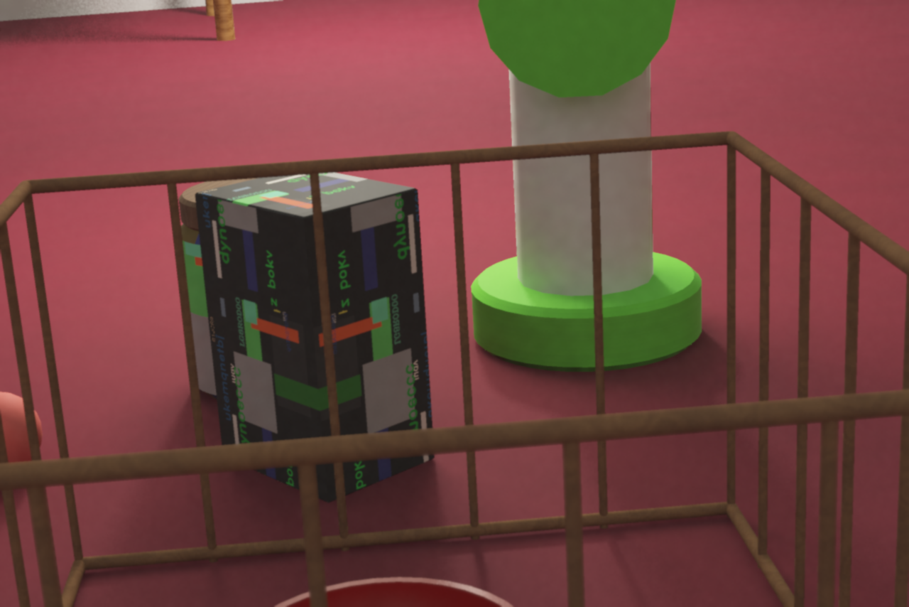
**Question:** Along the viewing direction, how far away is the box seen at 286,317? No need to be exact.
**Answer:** 64 centimeters

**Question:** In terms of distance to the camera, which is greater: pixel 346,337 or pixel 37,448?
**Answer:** Pixel 346,337

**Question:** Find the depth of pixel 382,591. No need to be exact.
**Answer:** 51 centimeters

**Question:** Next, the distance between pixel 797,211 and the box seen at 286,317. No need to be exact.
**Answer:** 56 centimeters

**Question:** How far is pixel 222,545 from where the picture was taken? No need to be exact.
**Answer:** 60 centimeters

